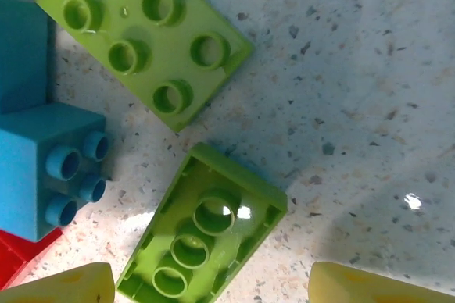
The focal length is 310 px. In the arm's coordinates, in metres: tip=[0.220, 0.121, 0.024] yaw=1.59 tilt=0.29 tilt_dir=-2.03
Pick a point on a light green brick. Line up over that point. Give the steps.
Light green brick: at (201, 239)
Spot straight below the gripper: (218, 257)
Offset right in the picture ≈ -0.005 m
Offset up in the picture ≈ 0.009 m
Picture right, in the arm's axes = (cos(yaw), sin(yaw)) = (cos(1.59), sin(1.59)) = (-0.019, 1.000)
Picture up, in the arm's axes = (-sin(yaw), cos(yaw)) = (-1.000, -0.019)
Move = offset right × picture right + offset up × picture up = -0.005 × (-0.019, 1.000) + 0.009 × (-1.000, -0.019) = (-0.009, -0.005) m
Target = tip + move = (0.220, 0.121) + (-0.009, -0.005) = (0.211, 0.116) m
Length of the move = √((-0.009)² + (-0.005)²) = 0.010 m
Lined up already (within 0.02 m)? 0.010 < 0.02, so yes
